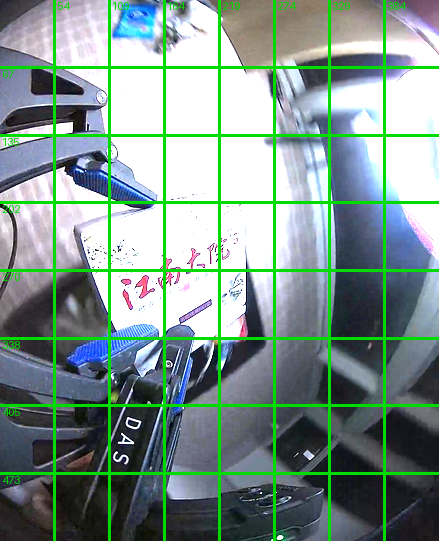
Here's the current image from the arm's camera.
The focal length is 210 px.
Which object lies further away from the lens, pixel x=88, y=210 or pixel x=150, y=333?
Pixel x=88, y=210 is further away.
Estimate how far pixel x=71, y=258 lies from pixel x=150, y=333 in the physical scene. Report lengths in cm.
roughly 21.7 centimetres
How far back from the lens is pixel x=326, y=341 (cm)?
It's roughly 74.0 centimetres from the lens.
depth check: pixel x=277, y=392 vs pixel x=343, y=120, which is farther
Pixel x=277, y=392 sits farther back.
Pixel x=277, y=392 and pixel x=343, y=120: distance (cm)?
About 89.2 centimetres apart.
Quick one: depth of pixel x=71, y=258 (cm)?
It's roughly 24.2 centimetres from the lens.
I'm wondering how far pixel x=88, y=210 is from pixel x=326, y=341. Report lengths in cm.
Somewhere around 89.9 centimetres.
